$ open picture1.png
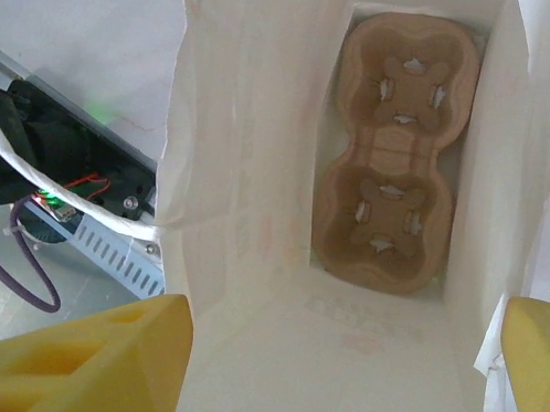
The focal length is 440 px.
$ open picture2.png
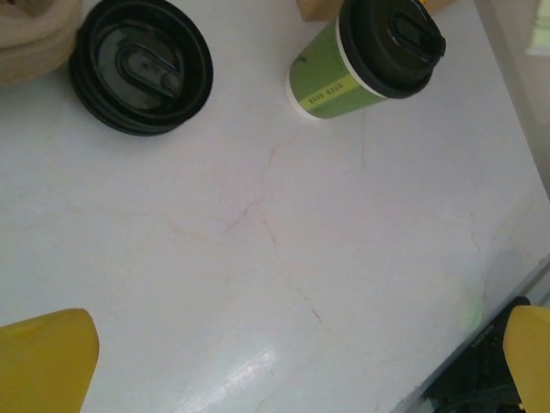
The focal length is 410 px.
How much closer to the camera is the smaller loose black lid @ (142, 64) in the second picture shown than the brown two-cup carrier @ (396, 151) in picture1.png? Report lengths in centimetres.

6.4 cm

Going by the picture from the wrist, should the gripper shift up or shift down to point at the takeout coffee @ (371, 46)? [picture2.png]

Up

